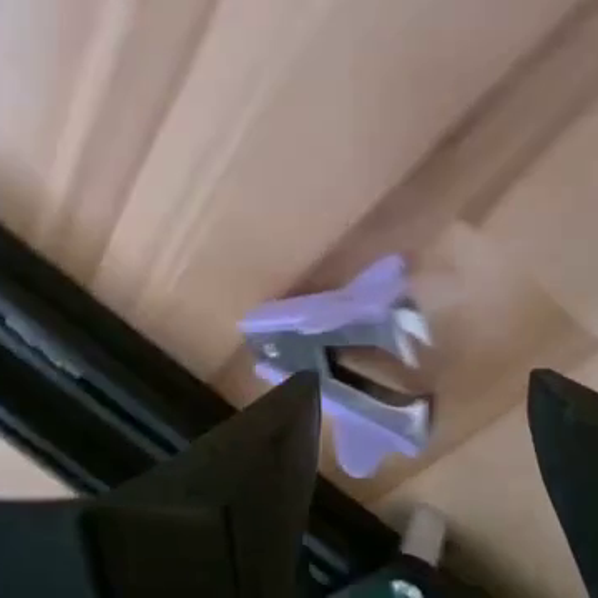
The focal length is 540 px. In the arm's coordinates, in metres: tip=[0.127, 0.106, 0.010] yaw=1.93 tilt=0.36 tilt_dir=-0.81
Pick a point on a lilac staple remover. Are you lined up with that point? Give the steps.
Lilac staple remover: at (362, 314)
Going straight down, the gripper lands at: (458, 333)
Error right in the image ≈ -0.022 m
Error up in the image ≈ 0.006 m
Image right, in the arm's axes = (cos(yaw), sin(yaw)) = (cos(1.93), sin(1.93)) = (-0.352, 0.936)
Image up, in the arm's axes = (-sin(yaw), cos(yaw)) = (-0.936, -0.352)
Move = error right × image right + error up × image up = -0.022 × (-0.352, 0.936) + 0.006 × (-0.936, -0.352) = (0.002, -0.023) m
Goal = tip + move = (0.127, 0.106) + (0.002, -0.023) = (0.129, 0.083) m
Distance to move = √(0.002² + (-0.023)²) = 0.023 m
Lined up (within 0.02 m)? 0.023 ≥ 0.02, so no
